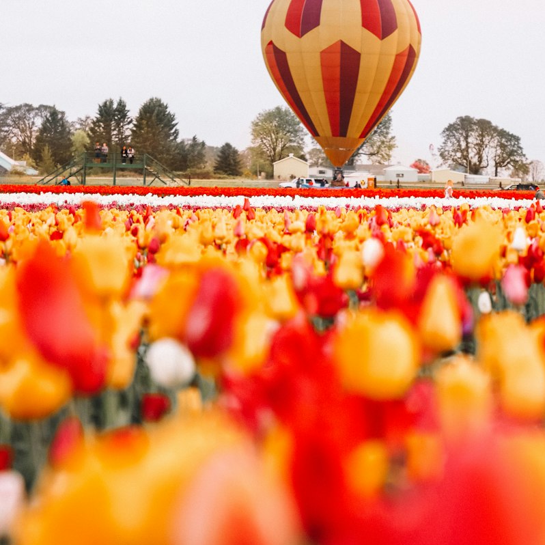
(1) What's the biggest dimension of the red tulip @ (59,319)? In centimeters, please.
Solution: 7.9
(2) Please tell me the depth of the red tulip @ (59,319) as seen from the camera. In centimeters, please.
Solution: 77.1
